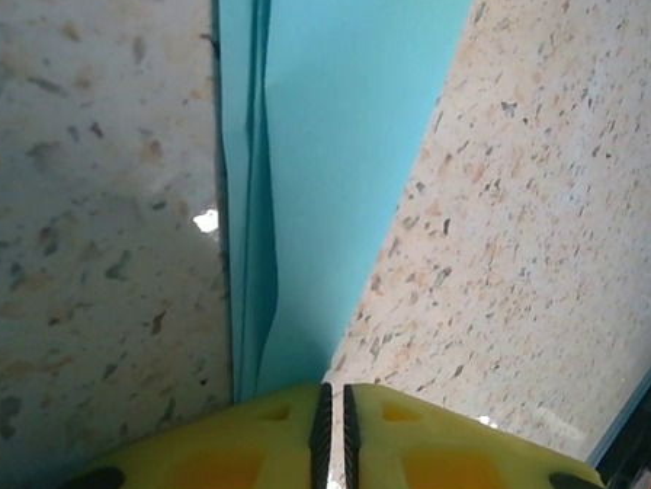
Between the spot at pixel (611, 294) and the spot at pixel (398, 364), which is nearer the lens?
spot at pixel (398, 364)
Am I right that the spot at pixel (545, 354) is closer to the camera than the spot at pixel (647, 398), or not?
yes
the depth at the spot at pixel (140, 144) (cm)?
5.6
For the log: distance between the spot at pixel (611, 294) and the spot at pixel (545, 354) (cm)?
5.8
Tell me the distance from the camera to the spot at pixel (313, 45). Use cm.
6.6
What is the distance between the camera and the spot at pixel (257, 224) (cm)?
7.2
